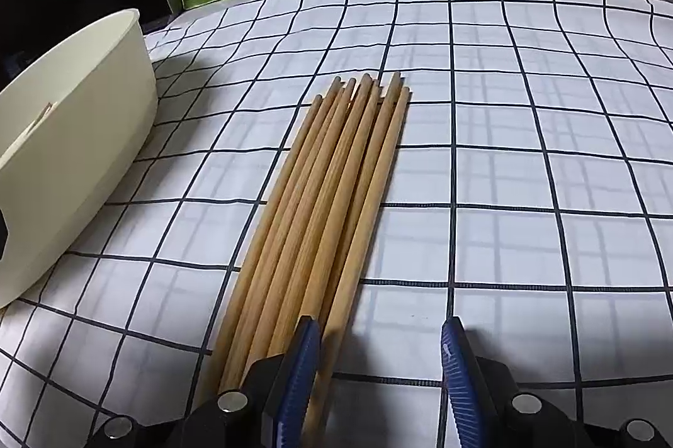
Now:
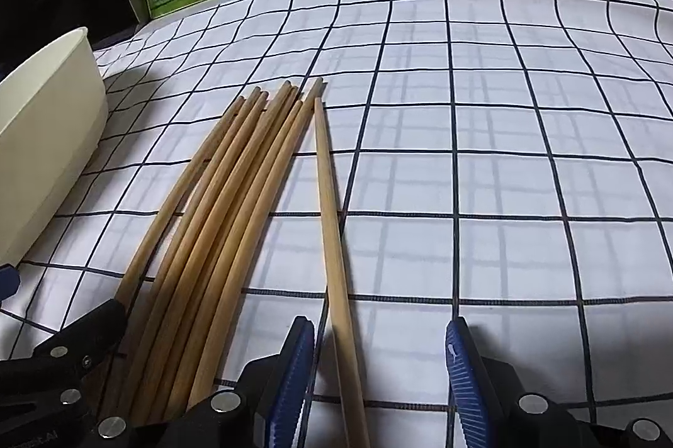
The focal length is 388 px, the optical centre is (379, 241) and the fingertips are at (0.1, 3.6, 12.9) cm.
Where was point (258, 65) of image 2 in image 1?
[324, 57]
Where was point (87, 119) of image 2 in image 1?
[142, 102]
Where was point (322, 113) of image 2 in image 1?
[404, 108]
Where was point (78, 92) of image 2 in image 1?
[133, 73]
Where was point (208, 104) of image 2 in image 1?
[277, 93]
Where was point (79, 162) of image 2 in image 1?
[134, 146]
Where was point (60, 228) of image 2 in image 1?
[113, 217]
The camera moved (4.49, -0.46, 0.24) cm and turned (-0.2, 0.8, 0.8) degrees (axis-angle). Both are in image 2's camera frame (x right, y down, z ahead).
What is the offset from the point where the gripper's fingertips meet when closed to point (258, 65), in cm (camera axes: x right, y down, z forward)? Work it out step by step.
Match in image 1: (324, 57)
Lens distortion: too large to triangulate
Depth ≈ 26.2 cm
Right of the camera ≈ -9.2 cm
Down from the camera ≈ -13.3 cm
Offset = (right, down, depth) − fingertips = (-9.2, -13.3, 26.2) − (0.1, 3.6, 12.9) = (-9.3, -16.9, 13.3) cm
Between the fingers? no
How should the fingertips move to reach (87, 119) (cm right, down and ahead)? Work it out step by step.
Match in image 1: (142, 102)
Lens distortion: too large to triangulate
Depth ≈ 21.0 cm
Right of the camera ≈ -21.0 cm
Down from the camera ≈ -8.8 cm
Offset = (right, down, depth) − fingertips = (-21.0, -8.8, 21.0) − (0.1, 3.6, 12.9) = (-21.1, -12.4, 8.1) cm
Between the fingers? no
